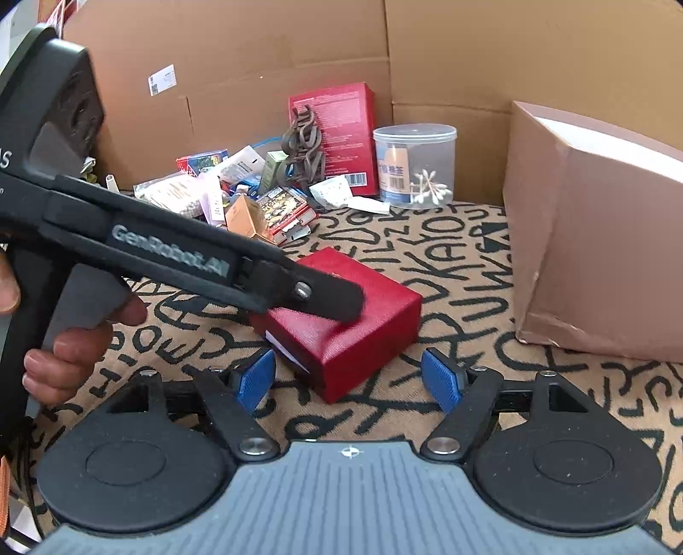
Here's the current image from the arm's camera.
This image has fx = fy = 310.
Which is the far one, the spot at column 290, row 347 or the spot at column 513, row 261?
the spot at column 513, row 261
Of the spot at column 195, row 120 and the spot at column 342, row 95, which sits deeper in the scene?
the spot at column 195, row 120
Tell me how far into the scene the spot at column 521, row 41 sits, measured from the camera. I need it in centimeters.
24.9 centimetres
